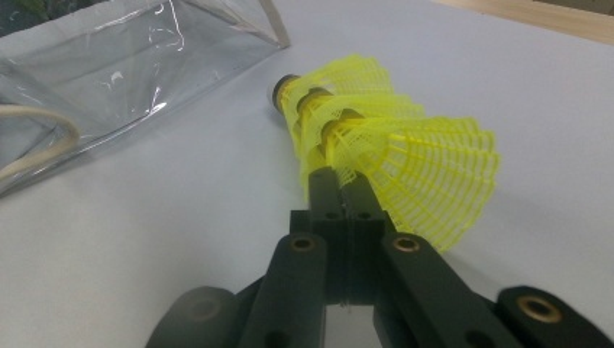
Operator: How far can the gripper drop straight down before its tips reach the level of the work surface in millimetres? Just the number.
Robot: 48
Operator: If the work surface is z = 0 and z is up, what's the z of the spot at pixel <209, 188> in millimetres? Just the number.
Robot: 0
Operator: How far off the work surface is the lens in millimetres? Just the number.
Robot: 139
